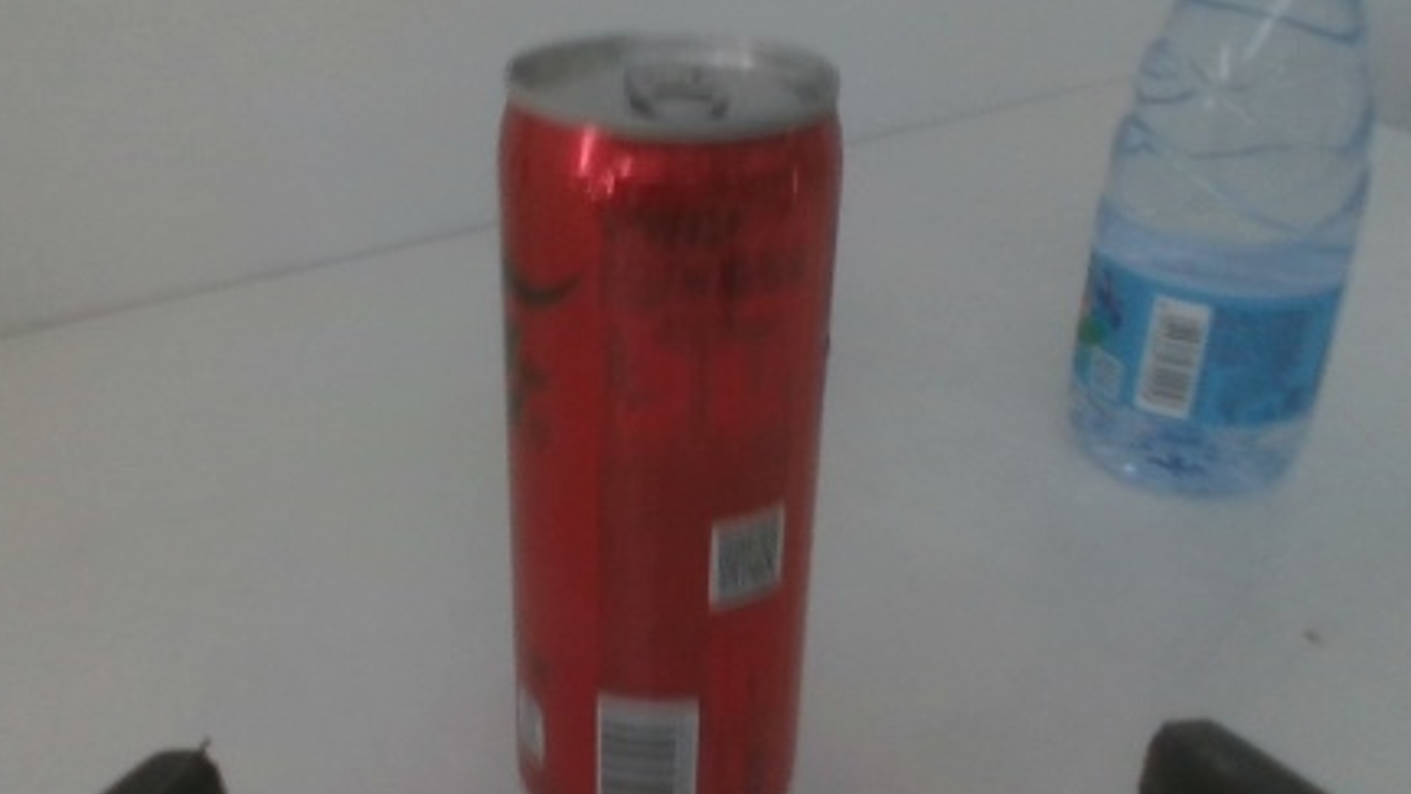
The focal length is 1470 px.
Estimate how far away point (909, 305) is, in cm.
52.1
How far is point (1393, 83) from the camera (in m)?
0.84
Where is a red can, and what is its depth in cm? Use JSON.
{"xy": [674, 155], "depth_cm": 21.3}
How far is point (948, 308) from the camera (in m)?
0.52
